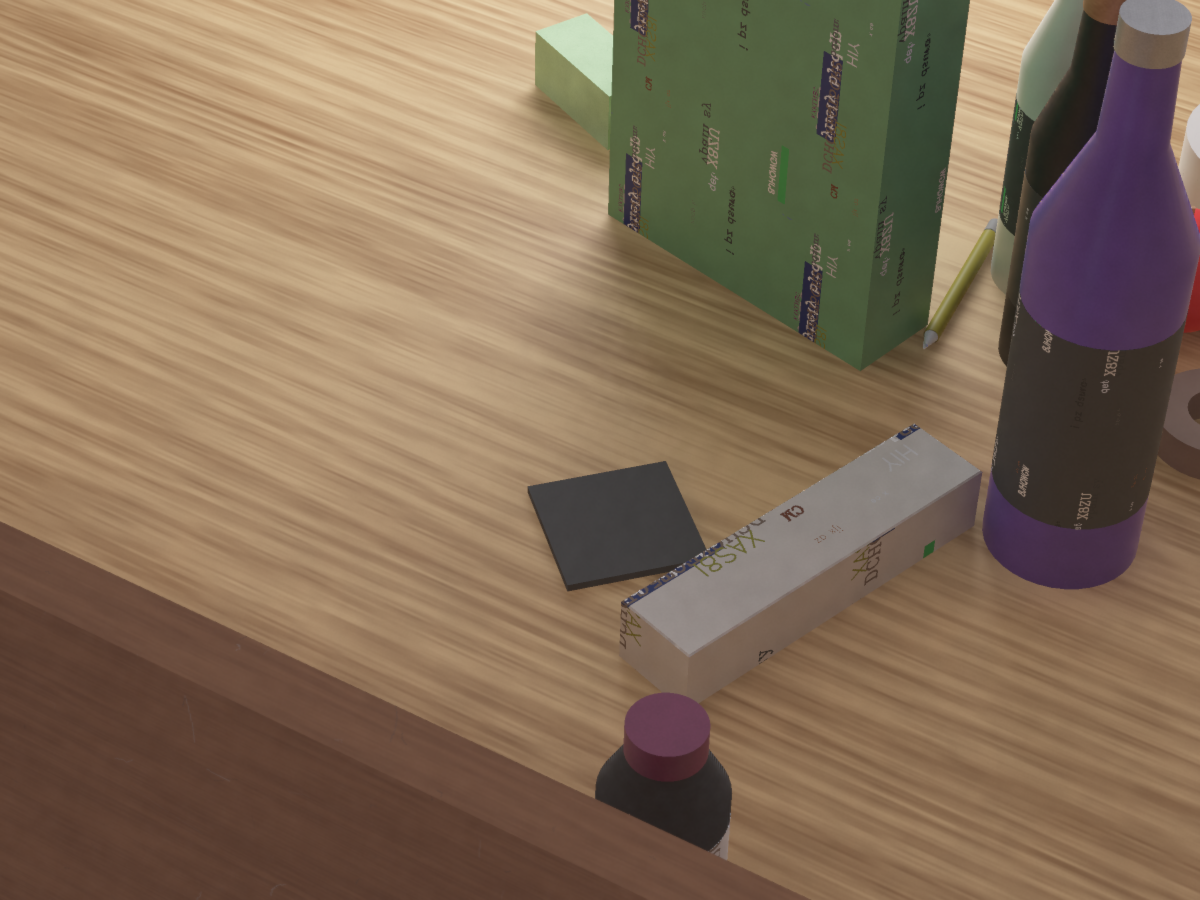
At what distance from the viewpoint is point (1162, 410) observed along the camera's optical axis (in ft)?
4.169

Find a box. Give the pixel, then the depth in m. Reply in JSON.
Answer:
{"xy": [798, 565], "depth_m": 1.281}

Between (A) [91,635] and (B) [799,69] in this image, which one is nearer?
(A) [91,635]

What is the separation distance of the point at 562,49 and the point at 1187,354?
15.75 inches

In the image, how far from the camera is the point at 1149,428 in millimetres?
1269

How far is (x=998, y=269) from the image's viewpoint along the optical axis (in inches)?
58.69

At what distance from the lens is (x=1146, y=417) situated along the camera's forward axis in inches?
49.65

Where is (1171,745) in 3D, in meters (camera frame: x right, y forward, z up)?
(0.259, 1.253, -0.134)

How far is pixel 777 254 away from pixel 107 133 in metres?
0.408

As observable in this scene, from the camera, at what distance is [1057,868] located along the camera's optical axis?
1.199 metres

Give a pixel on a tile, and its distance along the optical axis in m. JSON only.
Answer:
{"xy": [616, 525], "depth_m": 1.346}

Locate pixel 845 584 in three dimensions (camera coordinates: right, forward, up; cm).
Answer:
(11.5, 129.9, -6.3)

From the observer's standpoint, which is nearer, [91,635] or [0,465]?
[91,635]

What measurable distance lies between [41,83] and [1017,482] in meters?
0.656

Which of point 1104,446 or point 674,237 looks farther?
point 674,237

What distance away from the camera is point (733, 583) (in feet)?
4.170

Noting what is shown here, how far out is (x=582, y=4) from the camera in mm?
1694

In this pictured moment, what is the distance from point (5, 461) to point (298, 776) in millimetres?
720

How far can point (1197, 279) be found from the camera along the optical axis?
1.428 meters
